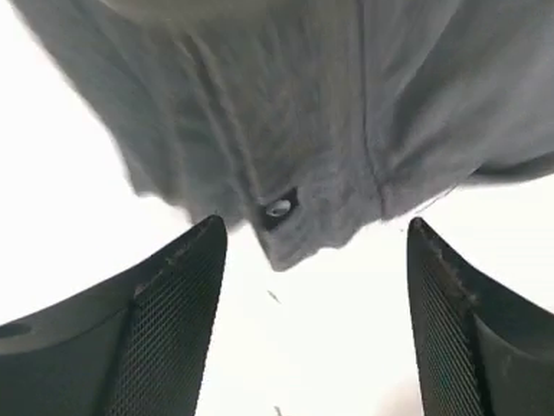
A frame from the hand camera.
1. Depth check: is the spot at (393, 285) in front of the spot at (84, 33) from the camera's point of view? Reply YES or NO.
NO.
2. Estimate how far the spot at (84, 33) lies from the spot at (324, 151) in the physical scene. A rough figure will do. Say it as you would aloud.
Eight centimetres.
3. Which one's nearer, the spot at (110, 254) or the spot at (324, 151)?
The spot at (324, 151).
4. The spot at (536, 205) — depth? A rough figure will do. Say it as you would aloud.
Twenty-eight centimetres.
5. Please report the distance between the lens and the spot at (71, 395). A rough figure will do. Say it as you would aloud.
Seven centimetres.
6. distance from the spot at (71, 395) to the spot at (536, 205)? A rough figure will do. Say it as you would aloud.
Twenty-seven centimetres.
